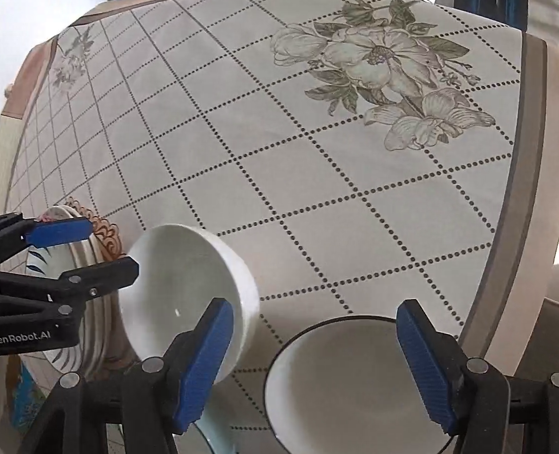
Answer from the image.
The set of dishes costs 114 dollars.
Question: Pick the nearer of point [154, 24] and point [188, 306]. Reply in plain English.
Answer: point [188, 306]

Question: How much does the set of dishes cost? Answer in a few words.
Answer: 114 dollars

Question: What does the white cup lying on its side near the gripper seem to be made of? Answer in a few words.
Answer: Glazed ceramic

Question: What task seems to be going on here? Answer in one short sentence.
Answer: A gripper seems to be handling cups and dishes on a table.

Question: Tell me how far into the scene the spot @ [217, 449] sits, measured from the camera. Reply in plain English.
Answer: I'd say 18.3 cm.

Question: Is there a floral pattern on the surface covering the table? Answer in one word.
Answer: Yes

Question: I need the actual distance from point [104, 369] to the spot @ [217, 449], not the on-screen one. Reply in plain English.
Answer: That's roughly 21.1 cm.

